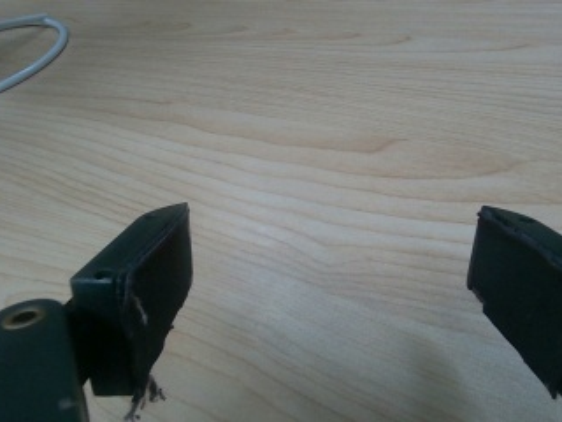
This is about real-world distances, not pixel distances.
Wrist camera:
| Distance (the spot at pixel (452, 81), the spot at pixel (204, 289)) | 0.16 meters |
| straight-line distance the spot at pixel (153, 394) to the spot at pixel (515, 53) | 0.24 meters |
| the spot at pixel (204, 289) camera range | 0.14 meters |
| the spot at pixel (515, 53) z-depth | 0.21 meters |
| spatial distance the spot at pixel (151, 190) to the spot at pixel (78, 291) | 0.12 meters |
| farther item, the spot at pixel (78, 291) vs the spot at pixel (151, 190) | the spot at pixel (151, 190) |
